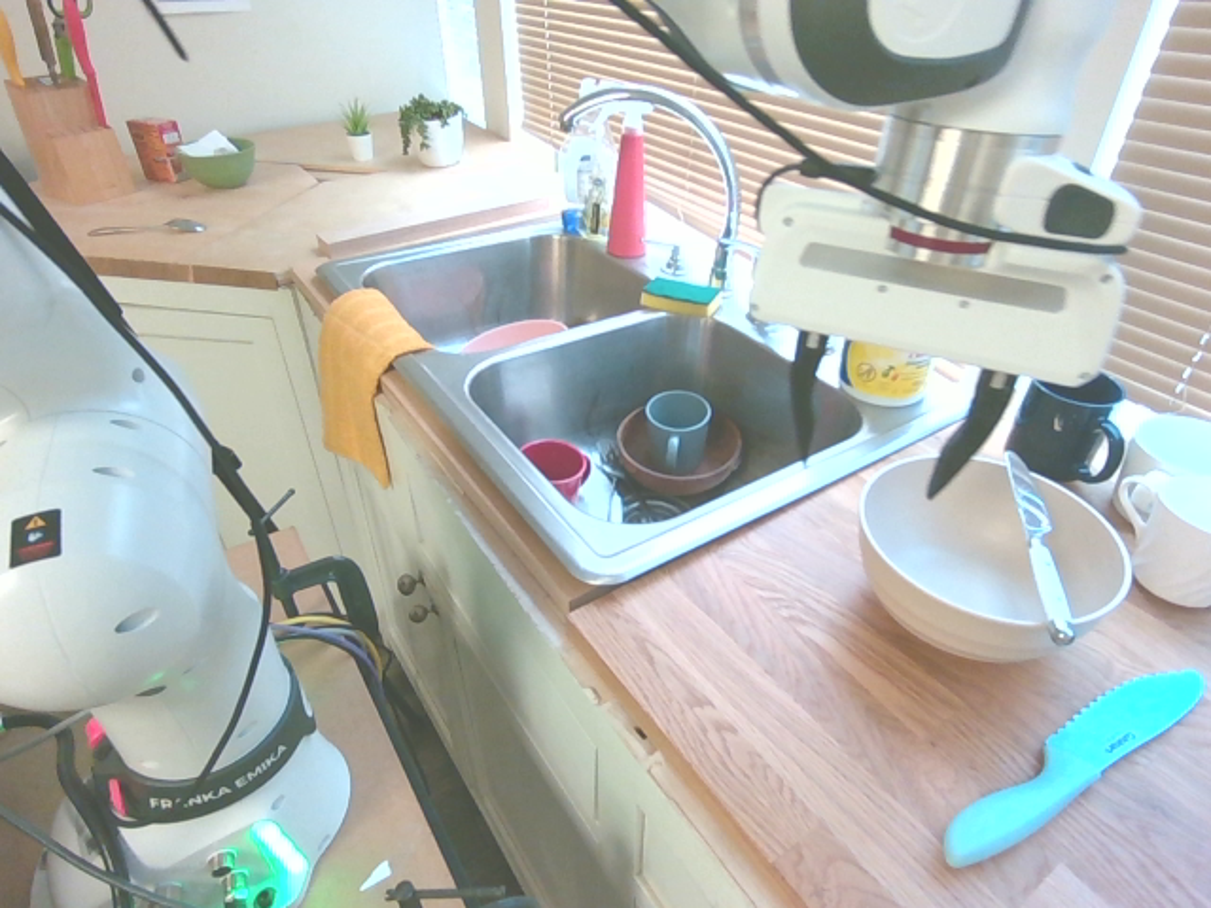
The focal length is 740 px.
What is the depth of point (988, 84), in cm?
33.9
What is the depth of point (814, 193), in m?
0.430
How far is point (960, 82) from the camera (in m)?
0.325
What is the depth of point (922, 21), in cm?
29.9
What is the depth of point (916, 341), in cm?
43.1
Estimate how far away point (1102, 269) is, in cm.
37.1
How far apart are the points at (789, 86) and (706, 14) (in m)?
0.074
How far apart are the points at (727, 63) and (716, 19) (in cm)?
2.3
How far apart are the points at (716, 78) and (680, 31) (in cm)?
3.4
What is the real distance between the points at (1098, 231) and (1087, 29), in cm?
9.0
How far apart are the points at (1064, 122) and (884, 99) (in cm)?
10.2
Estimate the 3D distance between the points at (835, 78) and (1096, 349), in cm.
20.9
